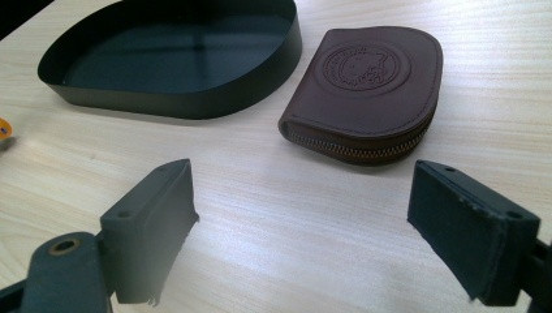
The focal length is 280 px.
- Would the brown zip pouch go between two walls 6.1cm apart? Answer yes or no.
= No.
